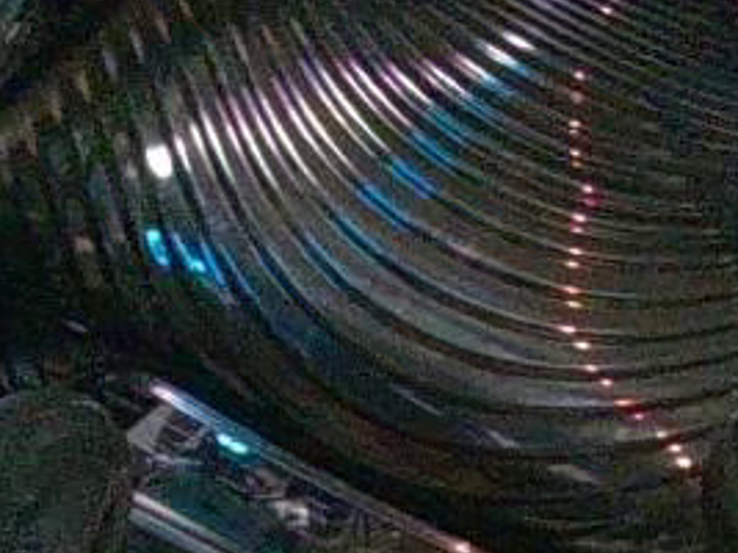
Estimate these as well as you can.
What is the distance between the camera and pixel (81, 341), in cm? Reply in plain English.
Pixel (81, 341) sits 44.2 cm from the camera.
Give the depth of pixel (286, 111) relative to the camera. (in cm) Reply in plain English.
Along the camera's viewing axis, pixel (286, 111) is 44.7 cm out.
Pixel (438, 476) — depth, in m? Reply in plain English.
From the viewpoint of this photo, pixel (438, 476) is 0.431 m away.
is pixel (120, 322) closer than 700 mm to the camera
Yes.
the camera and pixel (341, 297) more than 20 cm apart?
Yes.
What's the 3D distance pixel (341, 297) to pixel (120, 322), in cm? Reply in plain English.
The vector from pixel (341, 297) to pixel (120, 322) has a length of 8.7 cm.
